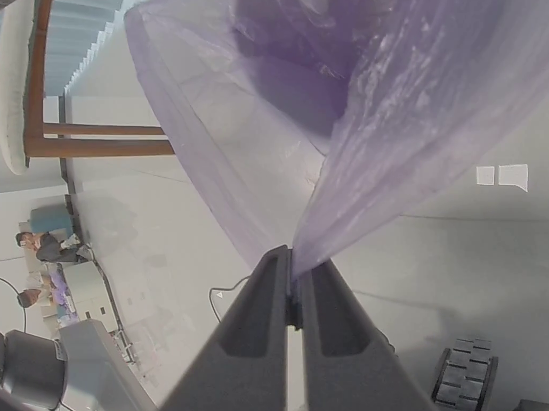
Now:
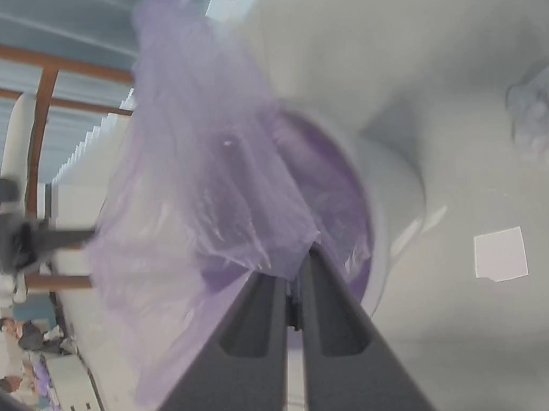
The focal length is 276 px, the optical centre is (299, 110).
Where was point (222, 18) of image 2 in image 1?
out of view
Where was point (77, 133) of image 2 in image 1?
[88, 33]
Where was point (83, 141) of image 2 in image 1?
[96, 42]
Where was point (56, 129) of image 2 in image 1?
[64, 28]
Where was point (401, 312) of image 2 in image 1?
[460, 185]
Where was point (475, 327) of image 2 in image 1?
[541, 206]
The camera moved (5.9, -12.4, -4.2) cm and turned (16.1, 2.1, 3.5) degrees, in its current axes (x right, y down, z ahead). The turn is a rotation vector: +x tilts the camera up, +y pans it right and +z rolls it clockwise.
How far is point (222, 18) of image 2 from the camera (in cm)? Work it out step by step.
Same point in image 1: out of view, so can't triangulate
Depth: about 73.1 cm
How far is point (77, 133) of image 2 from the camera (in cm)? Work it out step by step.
Same point in image 1: (88, 33)
Lens distortion: too large to triangulate
Depth: about 129.0 cm
